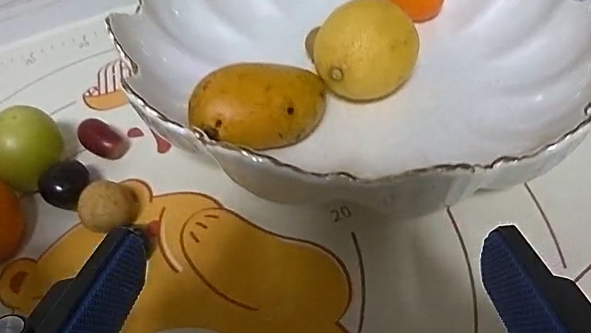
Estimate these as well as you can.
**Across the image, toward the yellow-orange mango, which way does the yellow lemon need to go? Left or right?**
left

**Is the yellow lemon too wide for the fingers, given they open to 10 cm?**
No.

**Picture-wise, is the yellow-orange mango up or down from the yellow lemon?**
down

